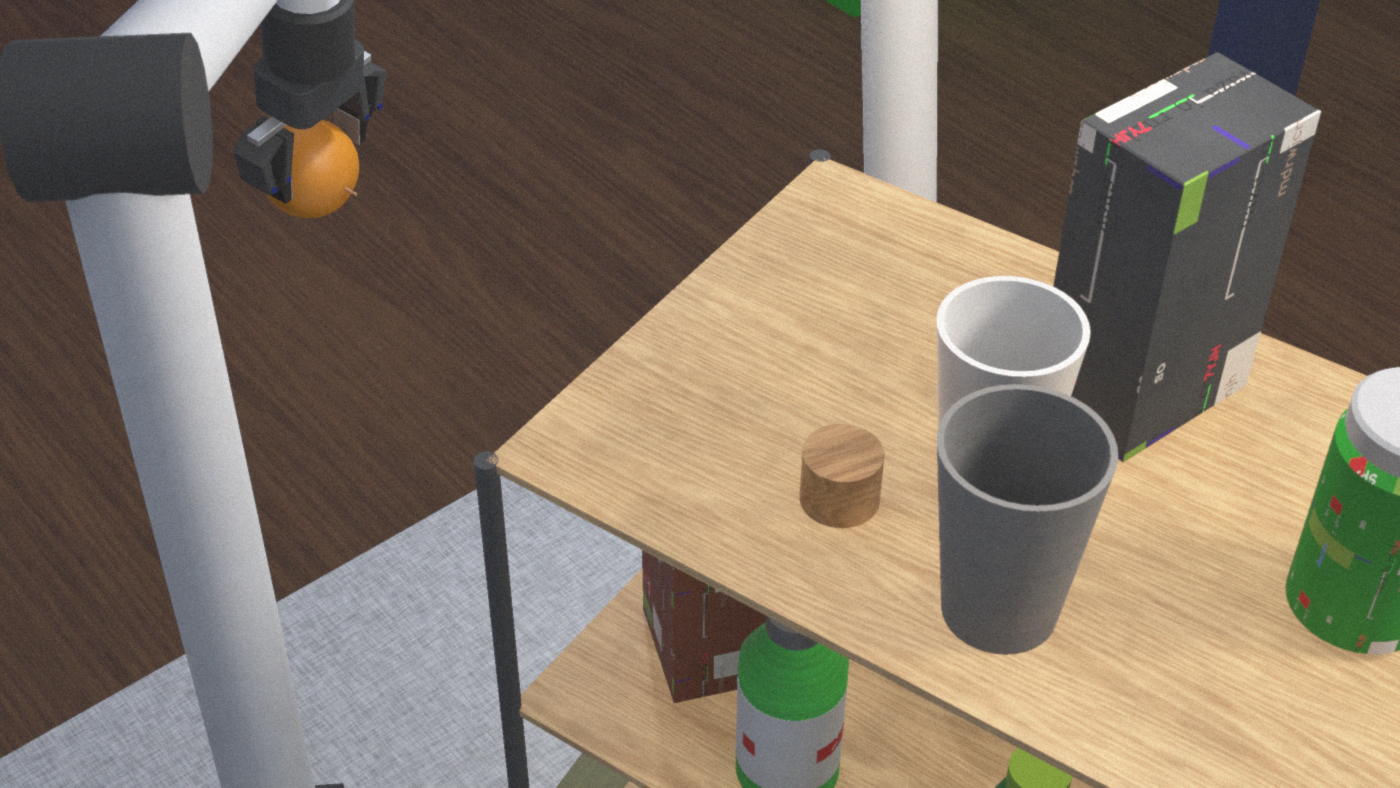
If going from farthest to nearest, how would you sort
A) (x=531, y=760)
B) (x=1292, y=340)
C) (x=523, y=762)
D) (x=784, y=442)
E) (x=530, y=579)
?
(x=1292, y=340)
(x=530, y=579)
(x=531, y=760)
(x=523, y=762)
(x=784, y=442)

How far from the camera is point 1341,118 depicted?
115.16 inches

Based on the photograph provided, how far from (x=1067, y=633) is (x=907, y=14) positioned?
496mm

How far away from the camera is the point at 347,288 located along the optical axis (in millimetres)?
2619

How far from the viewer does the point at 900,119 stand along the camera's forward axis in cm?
125.3

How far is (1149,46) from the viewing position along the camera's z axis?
3.07 metres

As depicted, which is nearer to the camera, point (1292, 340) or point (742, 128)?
point (1292, 340)

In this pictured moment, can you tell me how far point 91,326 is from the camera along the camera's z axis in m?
2.56

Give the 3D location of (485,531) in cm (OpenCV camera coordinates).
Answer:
(-10.7, 6.9, 96.2)

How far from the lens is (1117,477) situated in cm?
92.8

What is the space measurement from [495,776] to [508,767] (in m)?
0.18

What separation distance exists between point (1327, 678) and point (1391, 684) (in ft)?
0.09

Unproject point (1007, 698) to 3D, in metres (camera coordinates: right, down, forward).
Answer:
(0.133, 0.132, 0.830)

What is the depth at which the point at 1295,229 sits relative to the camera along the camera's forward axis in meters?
2.73

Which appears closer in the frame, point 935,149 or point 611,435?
point 611,435

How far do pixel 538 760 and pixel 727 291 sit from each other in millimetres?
409

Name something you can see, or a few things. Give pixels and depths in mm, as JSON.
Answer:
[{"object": "cup", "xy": [1013, 544], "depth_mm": 787}, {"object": "bottle", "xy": [789, 710], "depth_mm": 958}]

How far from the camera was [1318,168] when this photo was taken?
9.290ft
